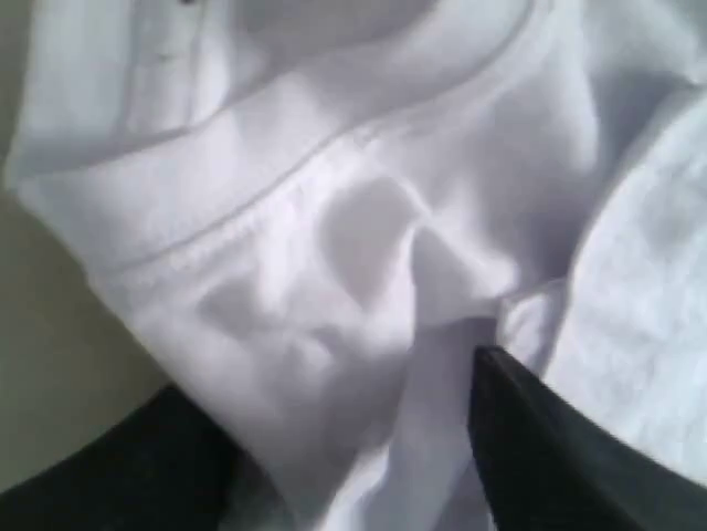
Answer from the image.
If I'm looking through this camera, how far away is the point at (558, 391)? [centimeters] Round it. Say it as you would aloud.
thirteen centimetres
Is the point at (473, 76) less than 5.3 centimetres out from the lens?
no
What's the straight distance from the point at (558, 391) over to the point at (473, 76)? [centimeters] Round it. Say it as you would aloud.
eight centimetres
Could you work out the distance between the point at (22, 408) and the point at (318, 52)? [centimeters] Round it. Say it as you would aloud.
nine centimetres
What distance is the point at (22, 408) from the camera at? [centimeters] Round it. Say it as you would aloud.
ten centimetres
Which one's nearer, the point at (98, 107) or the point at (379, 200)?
the point at (98, 107)
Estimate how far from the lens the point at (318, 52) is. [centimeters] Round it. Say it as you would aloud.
eleven centimetres
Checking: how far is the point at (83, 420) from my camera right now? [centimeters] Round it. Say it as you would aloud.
ten centimetres
